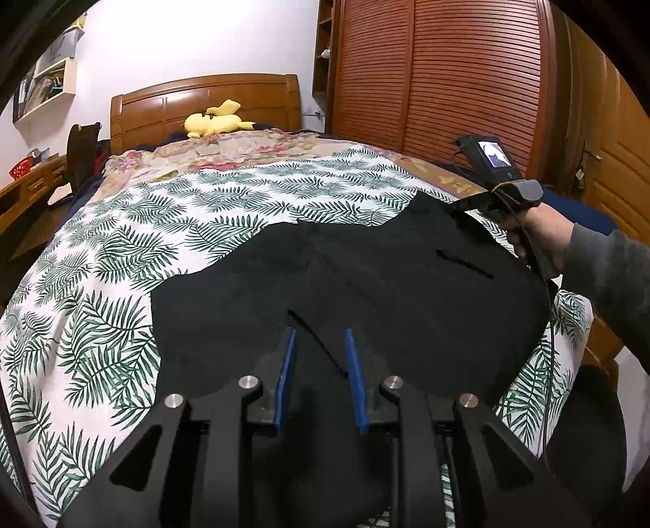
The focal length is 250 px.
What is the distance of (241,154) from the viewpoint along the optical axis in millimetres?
1076

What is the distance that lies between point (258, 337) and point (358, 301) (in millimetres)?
104

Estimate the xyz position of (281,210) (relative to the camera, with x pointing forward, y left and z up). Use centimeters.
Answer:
(51.0, 8.8, 12.6)

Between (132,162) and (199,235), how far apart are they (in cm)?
113.4

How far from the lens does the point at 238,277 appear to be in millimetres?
276

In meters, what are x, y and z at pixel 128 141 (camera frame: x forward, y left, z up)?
(1.128, 1.310, 0.871)

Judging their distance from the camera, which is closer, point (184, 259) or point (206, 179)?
point (184, 259)

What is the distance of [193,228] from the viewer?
0.436 metres

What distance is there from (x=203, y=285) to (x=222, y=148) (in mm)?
1235

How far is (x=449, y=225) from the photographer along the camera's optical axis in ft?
1.164

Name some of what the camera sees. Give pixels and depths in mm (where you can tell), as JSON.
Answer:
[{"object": "palm-leaf sheet", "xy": [161, 226], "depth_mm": 431}, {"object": "yellow plush toy", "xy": [218, 122], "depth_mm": 1301}, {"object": "wooden headboard", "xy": [204, 98], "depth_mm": 1290}, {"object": "large black garment", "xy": [365, 285], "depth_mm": 265}, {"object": "desk", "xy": [29, 186]}, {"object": "wooden wardrobe", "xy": [446, 73], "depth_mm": 730}]

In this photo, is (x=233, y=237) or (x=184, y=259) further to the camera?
(x=233, y=237)

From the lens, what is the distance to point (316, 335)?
21.0 centimetres

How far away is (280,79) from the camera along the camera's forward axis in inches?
59.98

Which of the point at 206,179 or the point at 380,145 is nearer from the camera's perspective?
the point at 206,179

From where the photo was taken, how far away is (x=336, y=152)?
96.9 centimetres

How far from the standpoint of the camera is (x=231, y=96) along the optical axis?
54.39 inches

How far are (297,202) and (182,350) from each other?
427mm
